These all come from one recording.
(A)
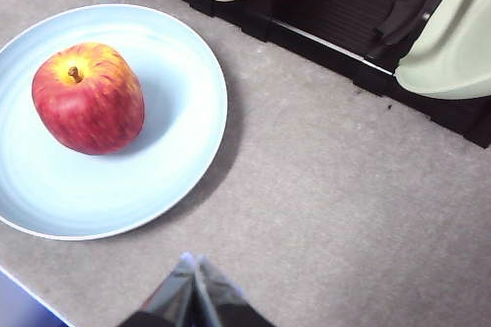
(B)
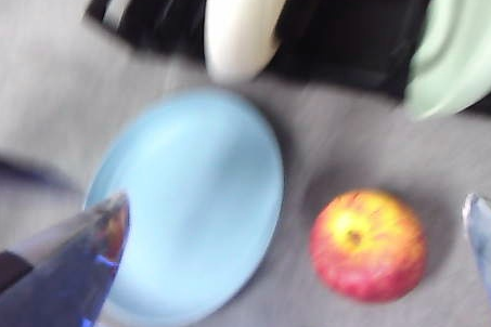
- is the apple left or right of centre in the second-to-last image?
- Left.
